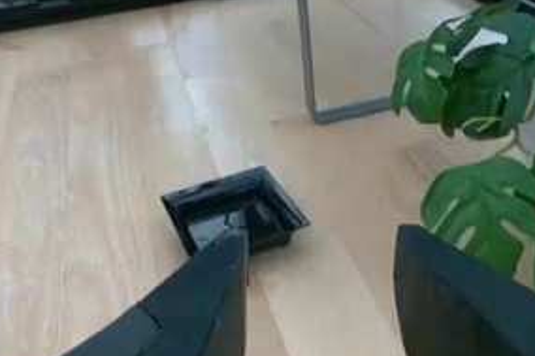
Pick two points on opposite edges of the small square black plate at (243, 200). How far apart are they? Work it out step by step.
True size ≈ 6.0 cm
Edges: (180, 233), (290, 200)
Size in pixels = √((290 - 180)² + (233 - 200)²) = 115 px
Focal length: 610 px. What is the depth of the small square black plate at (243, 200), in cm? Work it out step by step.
Distance = focal length · true size / size in pixels = 610 · 6.0 / 115 = 31.8 cm
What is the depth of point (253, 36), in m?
0.568
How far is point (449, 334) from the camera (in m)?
0.081
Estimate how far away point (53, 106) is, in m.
0.478
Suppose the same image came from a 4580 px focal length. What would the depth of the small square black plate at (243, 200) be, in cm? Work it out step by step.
Distance = focal length · true size / size in pixels = 4580 · 6.0 / 115 = 239.0 cm
